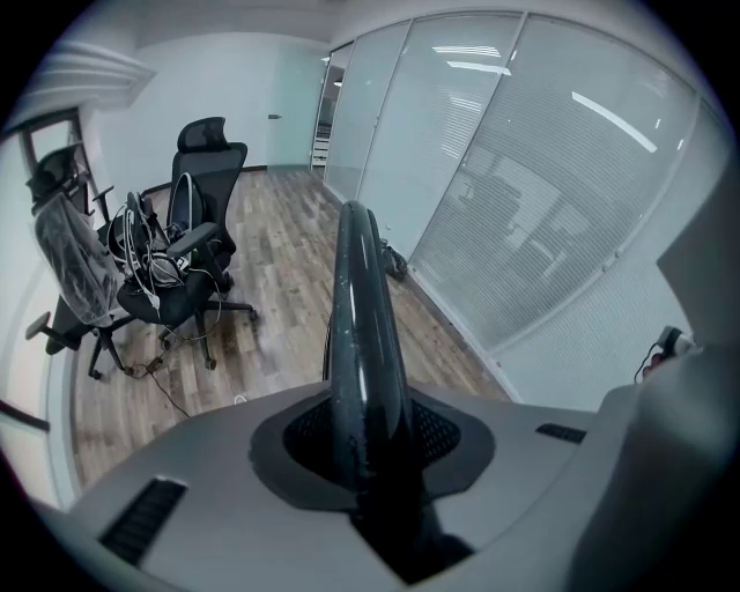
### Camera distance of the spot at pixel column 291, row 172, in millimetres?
2780

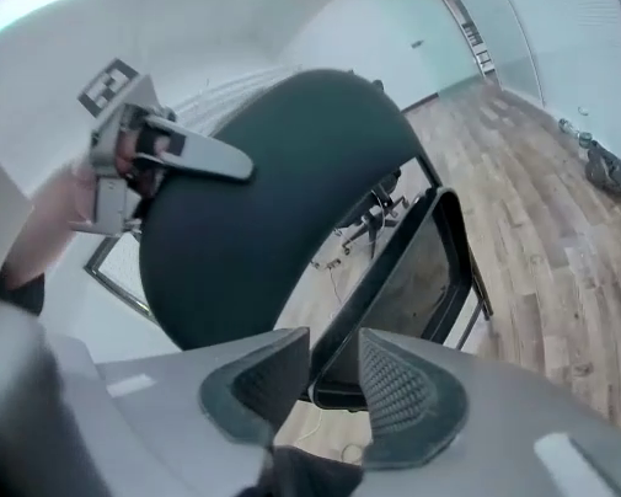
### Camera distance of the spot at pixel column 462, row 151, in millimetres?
1207

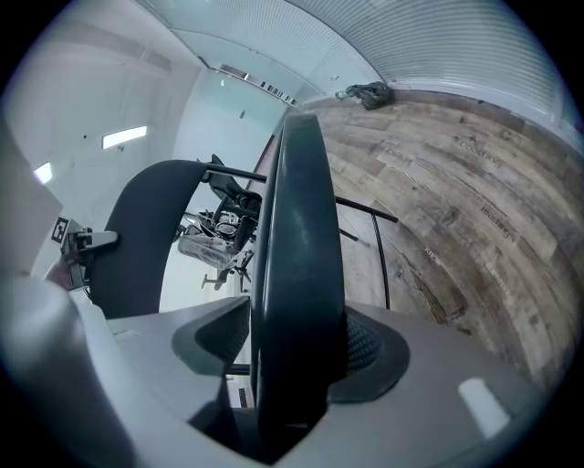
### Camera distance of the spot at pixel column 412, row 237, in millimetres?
469

